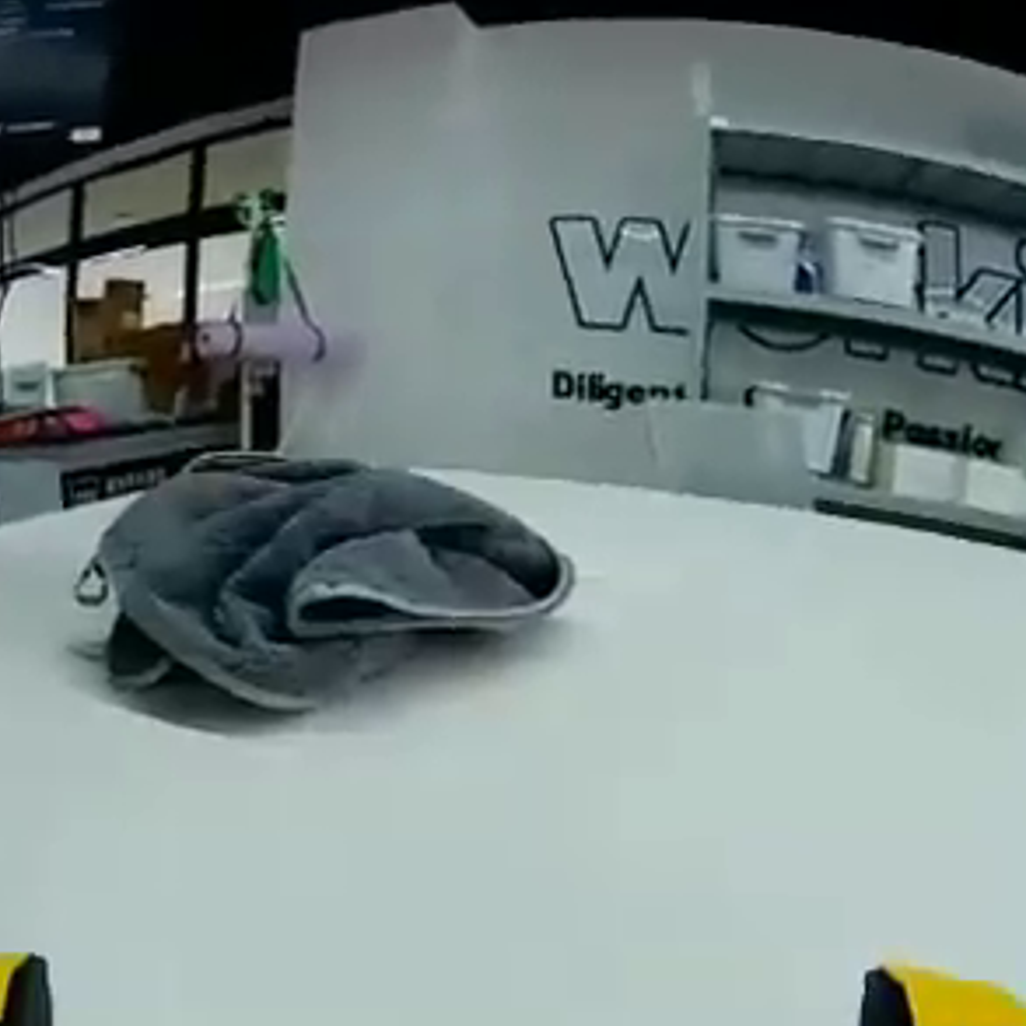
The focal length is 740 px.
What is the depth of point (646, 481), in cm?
274.1
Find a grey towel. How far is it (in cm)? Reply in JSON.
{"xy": [264, 576], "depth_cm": 35.4}
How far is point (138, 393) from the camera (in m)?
2.658
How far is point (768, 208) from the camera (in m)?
2.239
